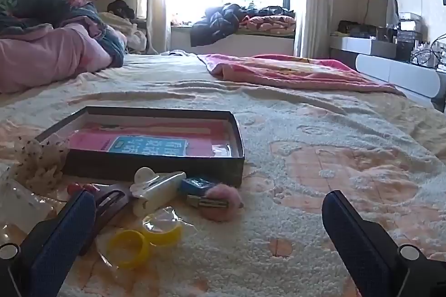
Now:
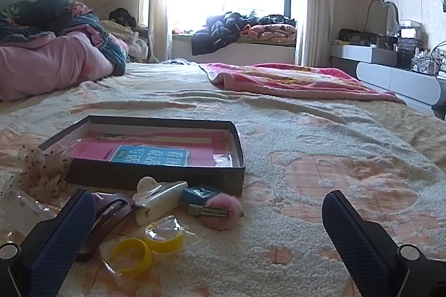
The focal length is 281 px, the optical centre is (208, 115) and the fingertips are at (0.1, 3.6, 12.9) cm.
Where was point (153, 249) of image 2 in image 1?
[151, 241]
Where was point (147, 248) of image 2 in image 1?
[145, 239]
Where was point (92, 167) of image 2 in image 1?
[89, 158]
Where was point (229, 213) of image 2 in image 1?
[228, 204]
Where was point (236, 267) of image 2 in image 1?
[236, 259]
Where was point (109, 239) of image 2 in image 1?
[105, 231]
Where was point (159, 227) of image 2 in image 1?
[157, 219]
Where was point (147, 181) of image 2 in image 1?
[145, 171]
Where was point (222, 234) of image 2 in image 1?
[222, 225]
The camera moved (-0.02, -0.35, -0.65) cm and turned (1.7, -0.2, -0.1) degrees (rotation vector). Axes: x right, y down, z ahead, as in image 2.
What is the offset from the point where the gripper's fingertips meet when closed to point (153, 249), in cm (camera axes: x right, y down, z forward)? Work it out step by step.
Same point in image 1: (151, 241)
Lens distortion: too large to triangulate
Estimated depth ≈ 22.3 cm
Right of the camera ≈ -4.8 cm
Down from the camera ≈ 11.8 cm
Offset = (right, down, depth) - fingertips = (-4.8, 11.8, 22.3) - (0.1, 3.6, 12.9) = (-4.9, 8.2, 9.4) cm
Would closing now pinch that exact spot? no
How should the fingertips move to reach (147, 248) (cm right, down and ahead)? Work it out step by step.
Same point in image 1: (145, 239)
Lens distortion: too large to triangulate
Estimated depth ≈ 22.1 cm
Right of the camera ≈ -5.2 cm
Down from the camera ≈ 11.6 cm
Offset = (right, down, depth) - fingertips = (-5.2, 11.6, 22.1) - (0.1, 3.6, 12.9) = (-5.3, 8.0, 9.2) cm
Would closing now pinch that exact spot? no
